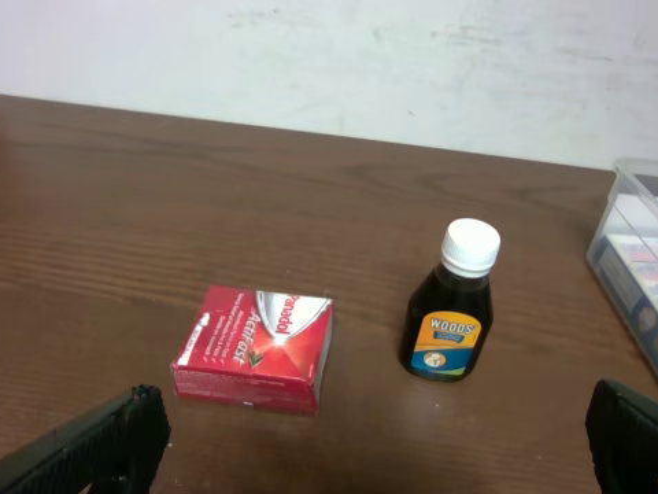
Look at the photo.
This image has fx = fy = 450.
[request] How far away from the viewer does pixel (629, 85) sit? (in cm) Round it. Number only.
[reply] 51
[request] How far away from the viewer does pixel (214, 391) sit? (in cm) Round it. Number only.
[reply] 27
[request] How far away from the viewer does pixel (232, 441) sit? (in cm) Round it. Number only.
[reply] 26
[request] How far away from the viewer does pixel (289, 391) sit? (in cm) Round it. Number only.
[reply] 26
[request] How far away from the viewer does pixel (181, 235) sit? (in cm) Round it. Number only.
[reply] 41
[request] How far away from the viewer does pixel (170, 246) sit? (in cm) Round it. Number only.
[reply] 40
